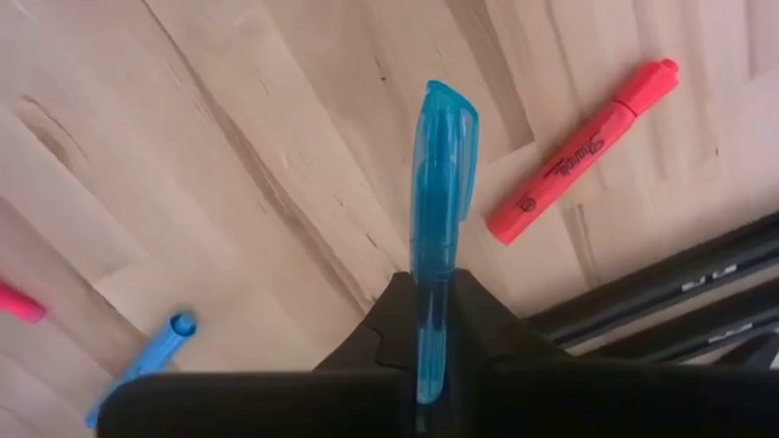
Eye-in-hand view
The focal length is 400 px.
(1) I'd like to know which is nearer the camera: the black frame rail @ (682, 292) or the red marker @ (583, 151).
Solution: red marker
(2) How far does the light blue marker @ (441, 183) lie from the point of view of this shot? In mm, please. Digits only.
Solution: 97
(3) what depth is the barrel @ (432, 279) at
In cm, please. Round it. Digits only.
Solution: 10
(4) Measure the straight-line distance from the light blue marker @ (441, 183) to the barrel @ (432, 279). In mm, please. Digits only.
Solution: 24
